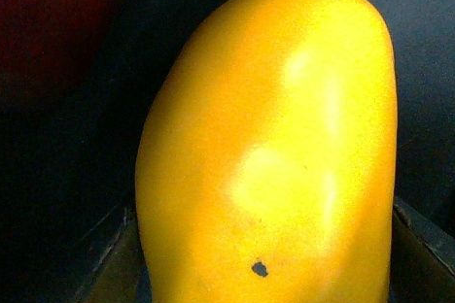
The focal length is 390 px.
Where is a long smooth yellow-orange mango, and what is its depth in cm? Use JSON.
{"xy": [265, 166], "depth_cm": 7.0}
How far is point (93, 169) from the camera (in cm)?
12.3
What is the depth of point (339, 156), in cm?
7.2
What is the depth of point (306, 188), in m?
0.070
